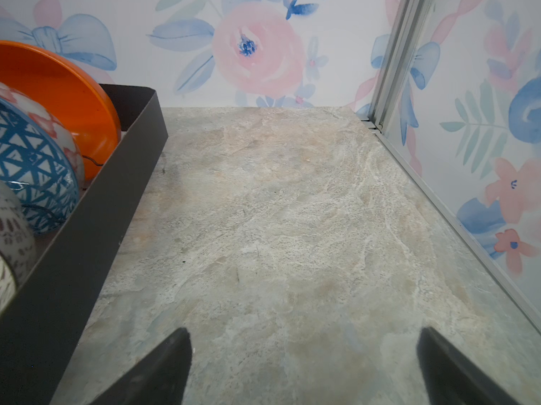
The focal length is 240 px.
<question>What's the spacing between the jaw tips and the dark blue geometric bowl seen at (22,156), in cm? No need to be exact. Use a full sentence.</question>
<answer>Measured at the fingertips, my distance to the dark blue geometric bowl seen at (22,156) is 21 cm.</answer>
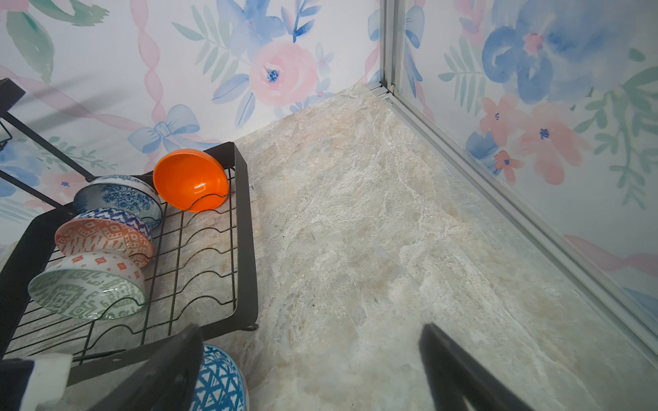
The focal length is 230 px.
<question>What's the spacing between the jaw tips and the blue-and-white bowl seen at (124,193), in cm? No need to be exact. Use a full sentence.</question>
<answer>Measured at the fingertips, my distance to the blue-and-white bowl seen at (124,193) is 43 cm.</answer>
